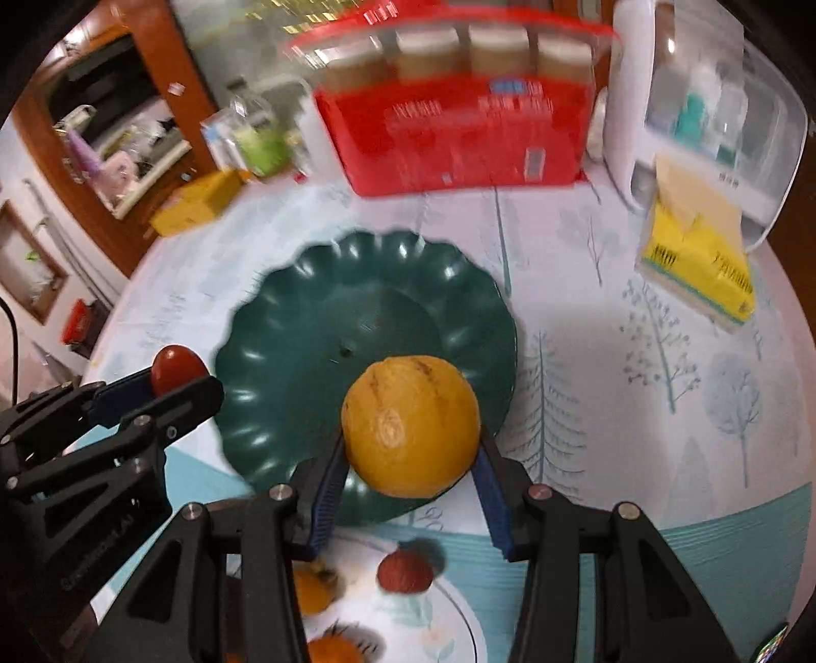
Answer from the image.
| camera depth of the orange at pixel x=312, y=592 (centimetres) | 14.0 |
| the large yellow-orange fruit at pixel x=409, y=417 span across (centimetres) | 4.9 |
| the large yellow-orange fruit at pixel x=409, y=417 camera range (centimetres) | 9.7 |
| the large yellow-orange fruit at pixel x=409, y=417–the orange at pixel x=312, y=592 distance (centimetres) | 14.5 |
